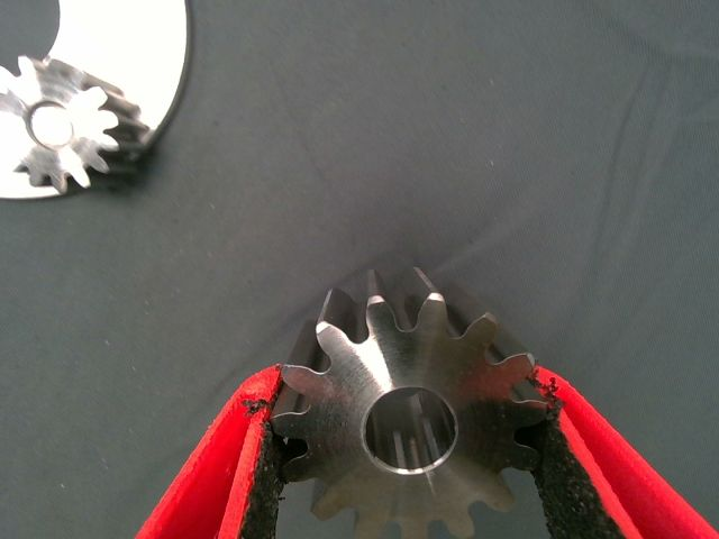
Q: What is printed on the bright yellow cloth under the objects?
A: The surface under the objects is dark grey, not bright yellow.
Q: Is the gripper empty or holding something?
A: The gripper is holding a metal gear between its fingers.
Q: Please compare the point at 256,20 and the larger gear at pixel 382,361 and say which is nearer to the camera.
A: the larger gear at pixel 382,361
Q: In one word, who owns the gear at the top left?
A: Unknown
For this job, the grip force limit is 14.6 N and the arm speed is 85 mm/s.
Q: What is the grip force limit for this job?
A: The grip force limit is 14.6 N.
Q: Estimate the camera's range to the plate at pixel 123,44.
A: 16.1 cm
